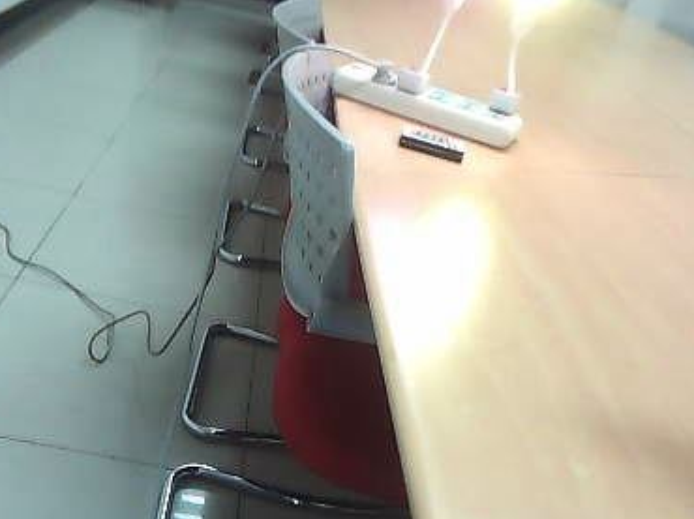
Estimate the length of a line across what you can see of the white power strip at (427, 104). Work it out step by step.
Real size ~ 27.4 cm
Edge pixels: (337, 74), (516, 134)
Apparent size = sqrt((516 - 337)**2 + (134 - 74)**2) = 189 px
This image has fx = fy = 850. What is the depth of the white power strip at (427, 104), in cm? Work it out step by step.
Distance from the camera = focal length * real size / apparent size = 850 * 27.4 / 189 = 123.2 cm
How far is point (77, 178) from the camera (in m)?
2.770
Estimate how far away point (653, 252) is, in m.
0.917
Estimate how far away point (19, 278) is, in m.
2.124
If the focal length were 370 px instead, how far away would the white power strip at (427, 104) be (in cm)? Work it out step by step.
Distance from the camera = focal length * real size / apparent size = 370 * 27.4 / 189 = 53.6 cm
